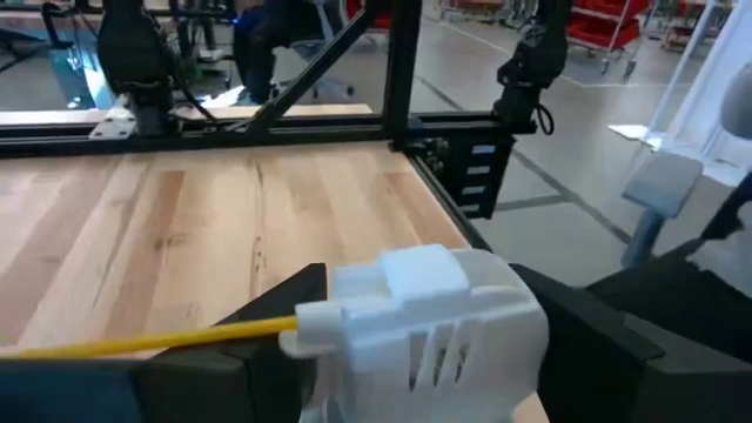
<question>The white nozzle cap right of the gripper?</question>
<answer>No.</answer>
